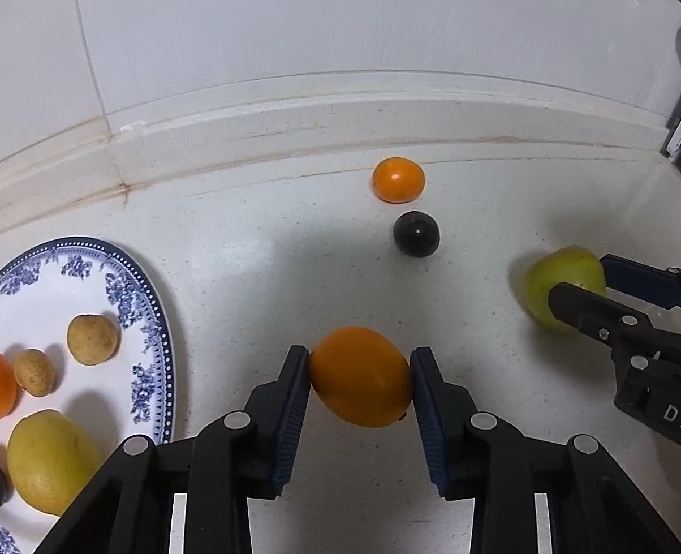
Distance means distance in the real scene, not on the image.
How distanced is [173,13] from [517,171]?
29.6 cm

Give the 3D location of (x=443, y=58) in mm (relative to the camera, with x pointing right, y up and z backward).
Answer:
(80, 175, -229)

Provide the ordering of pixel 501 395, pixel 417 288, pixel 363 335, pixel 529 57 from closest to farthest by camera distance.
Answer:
pixel 363 335 < pixel 501 395 < pixel 417 288 < pixel 529 57

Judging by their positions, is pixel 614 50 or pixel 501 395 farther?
pixel 614 50

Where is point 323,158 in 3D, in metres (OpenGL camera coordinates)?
(-0.014, 0.091, -0.258)

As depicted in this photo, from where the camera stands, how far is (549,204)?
0.792ft

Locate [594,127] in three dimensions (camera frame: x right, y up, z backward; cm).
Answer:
(29.3, 17.3, -29.5)

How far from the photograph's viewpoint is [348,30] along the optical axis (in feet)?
0.653

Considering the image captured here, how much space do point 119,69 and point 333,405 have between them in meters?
0.248

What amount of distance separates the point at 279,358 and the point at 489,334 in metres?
0.109

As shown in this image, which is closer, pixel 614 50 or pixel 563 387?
pixel 563 387

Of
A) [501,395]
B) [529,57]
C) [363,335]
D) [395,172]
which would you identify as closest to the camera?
[363,335]

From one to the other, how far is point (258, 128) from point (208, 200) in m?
0.064

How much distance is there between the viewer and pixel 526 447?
6.2cm

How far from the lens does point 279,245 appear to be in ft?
0.672

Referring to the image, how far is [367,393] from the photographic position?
10.1 centimetres

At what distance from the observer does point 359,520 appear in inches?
4.62

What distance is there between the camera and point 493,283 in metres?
0.193

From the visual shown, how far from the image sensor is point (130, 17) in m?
0.147

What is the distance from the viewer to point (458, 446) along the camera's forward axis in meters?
0.070

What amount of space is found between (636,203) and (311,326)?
347 mm

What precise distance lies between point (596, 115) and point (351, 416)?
15.92 inches

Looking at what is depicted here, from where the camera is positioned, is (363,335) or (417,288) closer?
(363,335)
